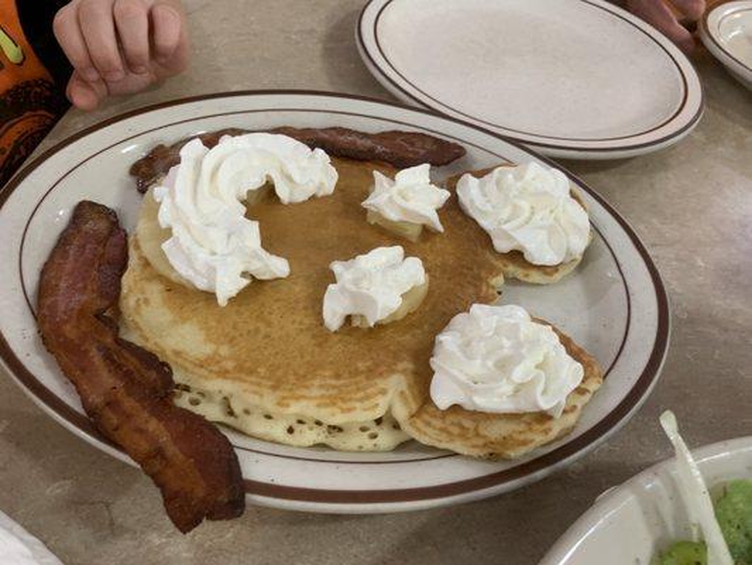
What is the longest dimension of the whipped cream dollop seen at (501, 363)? Approx. 63mm
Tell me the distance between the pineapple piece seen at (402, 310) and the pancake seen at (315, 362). Approx. 49mm
